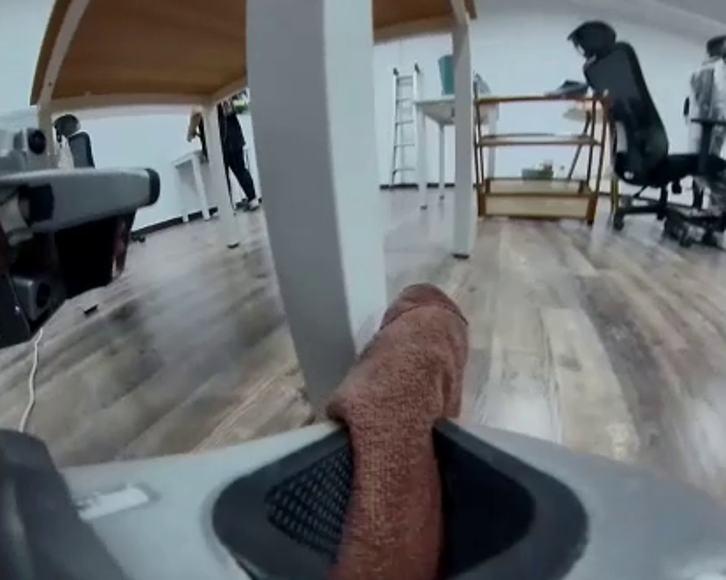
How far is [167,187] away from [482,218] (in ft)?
11.136

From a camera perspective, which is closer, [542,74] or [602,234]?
[602,234]

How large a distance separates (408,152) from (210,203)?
114.57 inches

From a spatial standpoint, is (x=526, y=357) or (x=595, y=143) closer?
(x=526, y=357)

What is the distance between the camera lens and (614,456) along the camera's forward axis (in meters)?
0.174

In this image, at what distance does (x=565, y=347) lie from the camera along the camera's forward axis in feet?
1.134

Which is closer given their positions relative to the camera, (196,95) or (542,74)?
(196,95)

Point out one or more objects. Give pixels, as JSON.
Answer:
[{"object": "rust-brown cloth", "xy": [399, 413]}]

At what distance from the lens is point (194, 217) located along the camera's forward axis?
10.326 feet

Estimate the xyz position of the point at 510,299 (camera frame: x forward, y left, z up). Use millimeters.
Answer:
(512, -314, -21)

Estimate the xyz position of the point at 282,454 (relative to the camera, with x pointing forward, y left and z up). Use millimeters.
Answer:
(69, 24, -46)

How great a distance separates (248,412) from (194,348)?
0.794ft

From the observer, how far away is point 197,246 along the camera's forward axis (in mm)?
1447

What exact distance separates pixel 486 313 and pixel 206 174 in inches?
135.39

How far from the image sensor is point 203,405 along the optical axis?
0.349 meters

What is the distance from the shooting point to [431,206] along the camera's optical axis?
1.916 metres

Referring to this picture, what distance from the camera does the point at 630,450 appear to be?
0.558 feet

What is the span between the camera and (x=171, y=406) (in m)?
0.347
